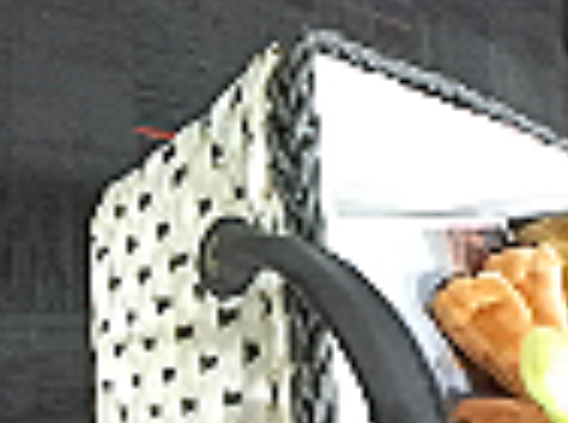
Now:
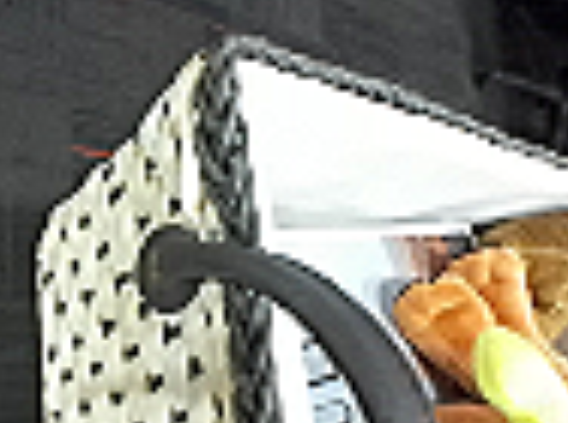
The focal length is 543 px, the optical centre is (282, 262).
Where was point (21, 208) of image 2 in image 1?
[80, 201]
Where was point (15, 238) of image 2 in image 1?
[74, 239]
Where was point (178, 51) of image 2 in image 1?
[253, 13]
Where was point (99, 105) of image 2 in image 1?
[167, 78]
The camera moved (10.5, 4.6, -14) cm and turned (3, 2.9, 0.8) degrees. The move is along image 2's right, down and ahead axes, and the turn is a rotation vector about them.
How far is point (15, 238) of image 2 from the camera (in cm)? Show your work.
Same point in image 1: (74, 239)
Lens distortion: small
Without the rotation = (74, 239) rotated by (-3, -2.9, -0.8) degrees = (42, 270)
Disparity in y = 270 − 238 = 32 px
Pixels from centre = 270 − 262 = 8 px
Depth = (focal length × move down − pixels from centre × move ahead) / disparity = (543 × 4.6 − 8 × (-14)) / 32 = (2497.8 − (-112)) / 32 = 2609.8 / 32 = 81.6 cm
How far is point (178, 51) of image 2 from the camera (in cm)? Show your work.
Same point in image 1: (253, 13)
Lens distortion: small
Without the rotation = (253, 13) rotated by (-3, -2.9, -0.8) degrees = (223, 46)
Disparity in x = 223 − 178 = 45 px
Pixels from centre = 223 − 282 = -59 px
Depth = (focal length × move right − pixels from centre × move ahead) / disparity = (543 × 10.5 − (-59) × (-14)) / 45 = (5701.5 − 826) / 45 = 4875.5 / 45 = 108.3 cm
